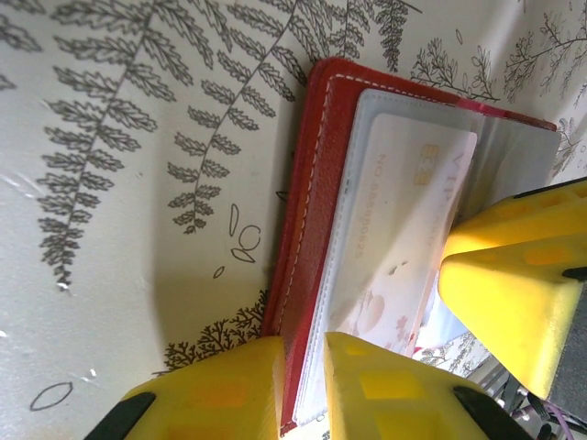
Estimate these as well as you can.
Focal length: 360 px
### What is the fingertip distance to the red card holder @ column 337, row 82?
Distance from the claw tips to the red card holder @ column 337, row 82 is estimated at 6.6 centimeters.

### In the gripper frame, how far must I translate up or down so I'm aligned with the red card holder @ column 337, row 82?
The up/down offset of the red card holder @ column 337, row 82 from the tool axis, in the gripper's own frame, is 6.5 centimeters up.

